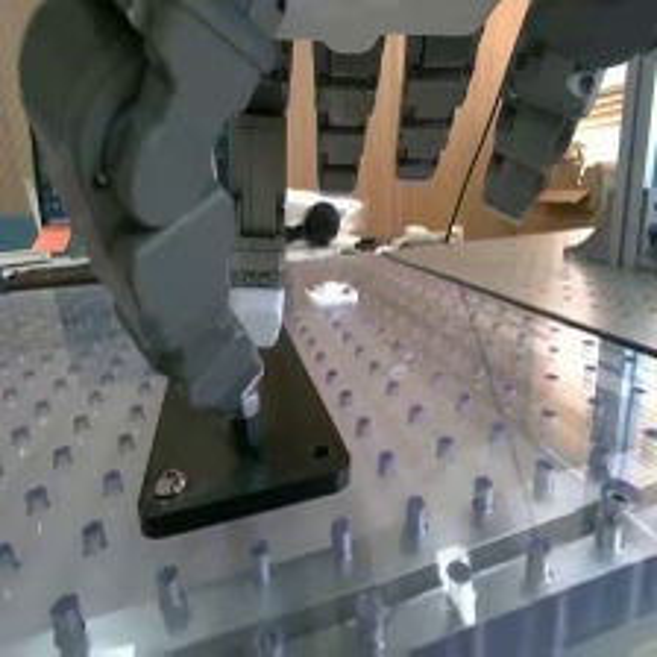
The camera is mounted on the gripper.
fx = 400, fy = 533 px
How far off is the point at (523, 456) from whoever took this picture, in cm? 14.5 cm
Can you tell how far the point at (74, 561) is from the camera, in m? 0.116 m
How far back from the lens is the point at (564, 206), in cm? 289.3 cm
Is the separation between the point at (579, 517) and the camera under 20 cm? Yes
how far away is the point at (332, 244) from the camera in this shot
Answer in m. 1.178 m
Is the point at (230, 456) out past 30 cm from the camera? No
